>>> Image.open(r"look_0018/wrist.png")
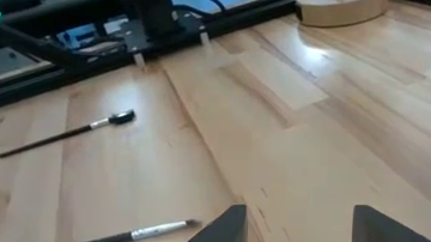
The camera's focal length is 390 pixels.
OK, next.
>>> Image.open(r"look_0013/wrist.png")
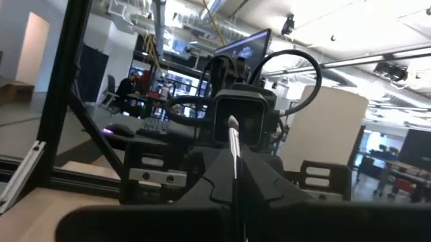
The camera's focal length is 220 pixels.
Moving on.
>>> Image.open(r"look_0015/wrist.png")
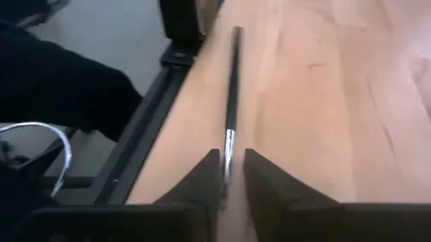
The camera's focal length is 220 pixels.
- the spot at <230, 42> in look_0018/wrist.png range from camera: 62 cm
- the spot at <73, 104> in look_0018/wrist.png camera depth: 55 cm
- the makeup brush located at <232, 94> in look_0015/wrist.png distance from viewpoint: 11 cm
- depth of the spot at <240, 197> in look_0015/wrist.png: 9 cm
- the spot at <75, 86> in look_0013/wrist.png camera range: 49 cm
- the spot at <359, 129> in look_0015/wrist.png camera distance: 10 cm
